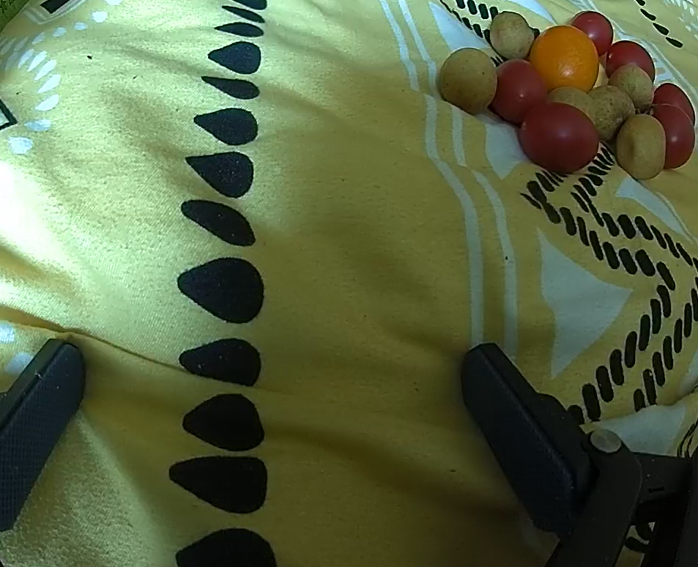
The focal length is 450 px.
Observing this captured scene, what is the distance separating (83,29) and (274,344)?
0.477 feet

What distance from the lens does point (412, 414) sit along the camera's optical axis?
0.092 meters

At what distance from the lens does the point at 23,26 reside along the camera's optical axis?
5.19 inches

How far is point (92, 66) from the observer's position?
0.116 meters

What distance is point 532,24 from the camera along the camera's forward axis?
19.5cm

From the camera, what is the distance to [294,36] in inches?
6.16

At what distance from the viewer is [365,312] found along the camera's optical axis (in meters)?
0.101

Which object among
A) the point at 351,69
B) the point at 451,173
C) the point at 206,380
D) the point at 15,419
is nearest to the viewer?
the point at 15,419

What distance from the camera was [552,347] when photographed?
107 mm

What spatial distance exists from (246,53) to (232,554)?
0.150m

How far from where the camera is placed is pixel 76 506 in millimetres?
66

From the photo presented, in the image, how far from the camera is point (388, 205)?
0.389ft

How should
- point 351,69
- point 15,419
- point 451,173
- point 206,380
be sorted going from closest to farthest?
point 15,419
point 206,380
point 451,173
point 351,69

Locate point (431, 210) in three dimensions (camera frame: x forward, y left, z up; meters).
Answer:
(0.122, -0.023, 0.019)

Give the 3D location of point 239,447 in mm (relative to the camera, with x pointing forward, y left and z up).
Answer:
(81, 20, -32)

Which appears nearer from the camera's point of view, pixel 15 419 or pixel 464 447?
pixel 15 419

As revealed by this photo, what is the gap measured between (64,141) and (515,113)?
15.3cm

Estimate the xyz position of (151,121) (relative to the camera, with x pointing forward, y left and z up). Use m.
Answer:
(0.110, 0.054, 0.044)

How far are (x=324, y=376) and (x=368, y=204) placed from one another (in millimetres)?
49

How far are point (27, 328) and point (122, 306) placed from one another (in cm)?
2.4

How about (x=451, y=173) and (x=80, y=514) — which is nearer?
(x=80, y=514)

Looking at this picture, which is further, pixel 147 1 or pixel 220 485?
pixel 147 1

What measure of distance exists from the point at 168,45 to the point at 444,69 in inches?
4.10
